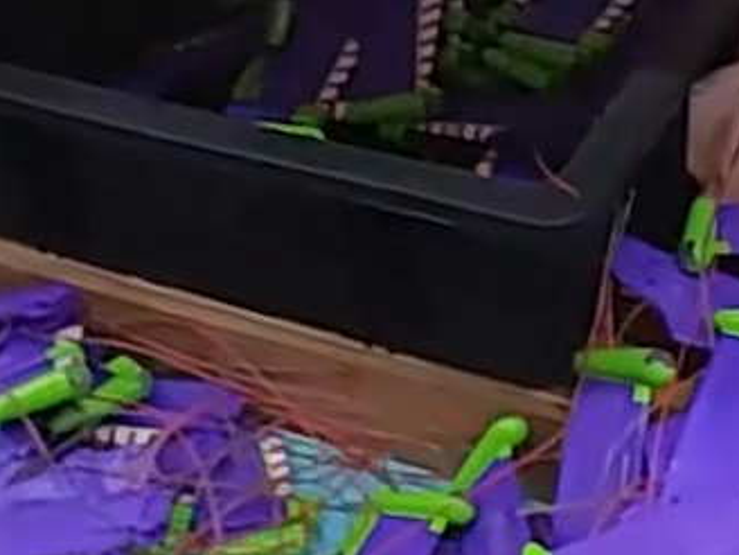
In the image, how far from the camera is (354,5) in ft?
2.115

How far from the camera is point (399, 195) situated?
0.458 meters

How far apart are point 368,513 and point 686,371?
0.140 meters

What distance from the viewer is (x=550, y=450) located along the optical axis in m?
0.503

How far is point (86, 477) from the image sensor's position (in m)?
0.532

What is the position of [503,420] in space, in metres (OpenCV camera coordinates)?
(0.048, 0.051, 0.517)

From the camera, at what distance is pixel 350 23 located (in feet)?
2.086

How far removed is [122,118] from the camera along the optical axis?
19.50 inches

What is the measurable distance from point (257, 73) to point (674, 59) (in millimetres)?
224

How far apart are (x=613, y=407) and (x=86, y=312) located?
0.236 meters

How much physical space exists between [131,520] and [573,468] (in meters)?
0.148

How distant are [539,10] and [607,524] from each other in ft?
0.894

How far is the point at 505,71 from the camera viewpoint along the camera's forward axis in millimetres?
602

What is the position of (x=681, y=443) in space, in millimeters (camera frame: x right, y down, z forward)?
(100, 53, 454)

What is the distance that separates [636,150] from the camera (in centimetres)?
46.3

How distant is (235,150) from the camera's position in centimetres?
46.8

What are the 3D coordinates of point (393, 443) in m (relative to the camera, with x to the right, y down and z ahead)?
(0.009, 0.063, 0.554)
